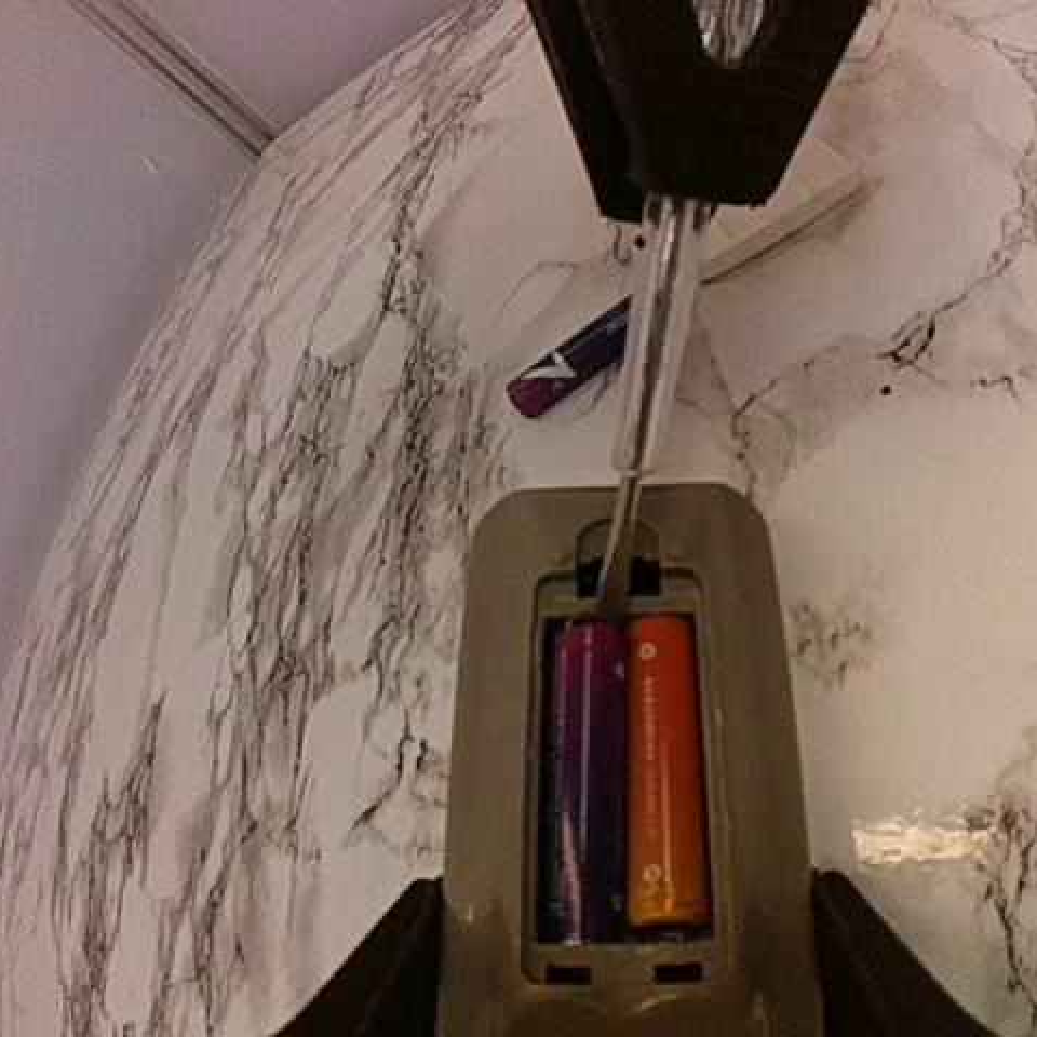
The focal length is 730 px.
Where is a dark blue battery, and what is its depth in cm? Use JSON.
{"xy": [580, 884], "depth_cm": 8.2}
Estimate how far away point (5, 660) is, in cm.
41.1
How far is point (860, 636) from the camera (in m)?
0.112
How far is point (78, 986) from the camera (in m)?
0.193
